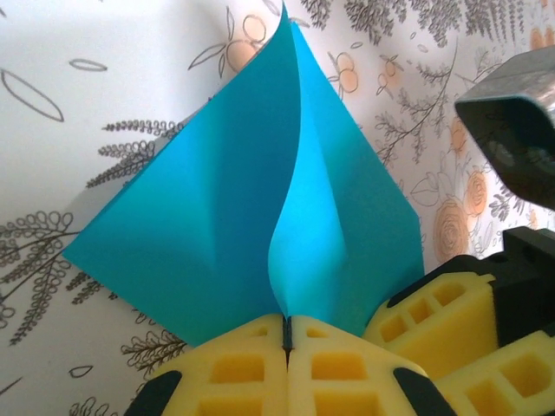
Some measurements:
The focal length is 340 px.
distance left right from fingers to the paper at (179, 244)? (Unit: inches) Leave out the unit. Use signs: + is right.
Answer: -1.0
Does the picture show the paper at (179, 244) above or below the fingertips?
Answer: above
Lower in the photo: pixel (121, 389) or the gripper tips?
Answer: pixel (121, 389)
